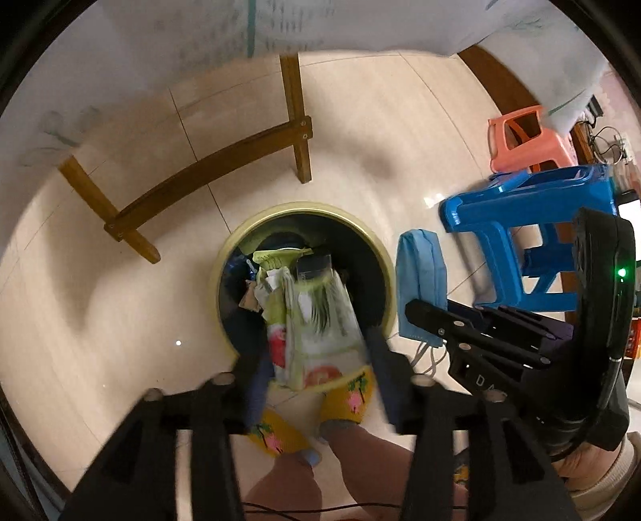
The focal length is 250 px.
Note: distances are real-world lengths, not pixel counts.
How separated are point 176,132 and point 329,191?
1.385 feet

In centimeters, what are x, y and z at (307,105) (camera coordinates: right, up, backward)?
(-3.1, 42.7, -53.5)

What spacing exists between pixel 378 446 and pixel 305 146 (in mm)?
562

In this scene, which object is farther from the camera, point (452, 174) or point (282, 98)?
point (452, 174)

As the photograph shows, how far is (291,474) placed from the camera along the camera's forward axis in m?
0.343

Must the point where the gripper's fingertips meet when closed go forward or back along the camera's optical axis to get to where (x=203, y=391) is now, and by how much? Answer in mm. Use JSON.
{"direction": "back", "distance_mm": 55}

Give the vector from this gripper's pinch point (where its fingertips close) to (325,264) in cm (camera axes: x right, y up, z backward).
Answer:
(0.8, 4.4, -24.7)

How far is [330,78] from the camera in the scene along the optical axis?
0.548m

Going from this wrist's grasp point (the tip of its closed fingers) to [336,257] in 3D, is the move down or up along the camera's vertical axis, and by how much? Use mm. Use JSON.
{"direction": "up", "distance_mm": 58}

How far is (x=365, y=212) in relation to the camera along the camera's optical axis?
563 millimetres

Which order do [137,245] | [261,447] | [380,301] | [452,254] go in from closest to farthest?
[380,301], [137,245], [261,447], [452,254]

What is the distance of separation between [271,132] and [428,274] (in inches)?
13.61

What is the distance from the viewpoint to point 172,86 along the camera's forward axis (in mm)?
457

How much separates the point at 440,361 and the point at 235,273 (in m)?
0.579

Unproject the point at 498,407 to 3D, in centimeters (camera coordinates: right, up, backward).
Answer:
(6.5, -5.0, -6.2)

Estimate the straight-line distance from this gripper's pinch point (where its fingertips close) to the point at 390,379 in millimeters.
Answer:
50

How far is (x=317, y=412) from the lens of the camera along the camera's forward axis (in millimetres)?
539

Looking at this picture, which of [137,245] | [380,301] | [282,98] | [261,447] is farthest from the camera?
[282,98]

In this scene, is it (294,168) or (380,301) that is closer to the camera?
(380,301)

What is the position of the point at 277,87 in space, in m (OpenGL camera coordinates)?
(-0.114, 0.489, -0.521)

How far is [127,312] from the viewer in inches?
17.57

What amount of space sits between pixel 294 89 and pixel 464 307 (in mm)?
393

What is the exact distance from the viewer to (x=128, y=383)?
43.8cm

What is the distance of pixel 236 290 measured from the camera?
38.1 centimetres

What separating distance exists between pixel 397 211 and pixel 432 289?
466 mm

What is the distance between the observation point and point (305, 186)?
535mm

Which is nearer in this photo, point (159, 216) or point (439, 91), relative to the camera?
point (159, 216)
